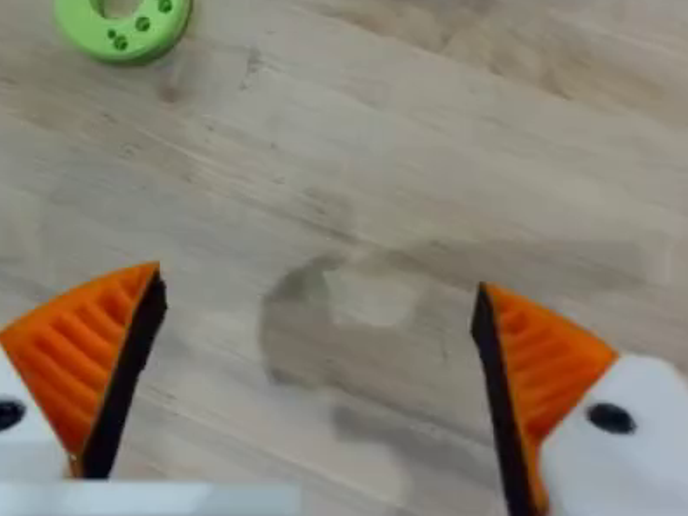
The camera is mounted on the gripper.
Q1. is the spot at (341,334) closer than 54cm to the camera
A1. yes

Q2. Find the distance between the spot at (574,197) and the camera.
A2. The spot at (574,197) sits about 41.6cm away.

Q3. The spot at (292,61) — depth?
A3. That's 42.1cm.

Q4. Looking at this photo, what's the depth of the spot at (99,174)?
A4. I'd estimate 42.4cm.

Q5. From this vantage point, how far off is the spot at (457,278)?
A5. The camera is 41.8cm from the spot at (457,278).

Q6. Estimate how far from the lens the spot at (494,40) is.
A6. Roughly 41.8cm from the viewpoint.

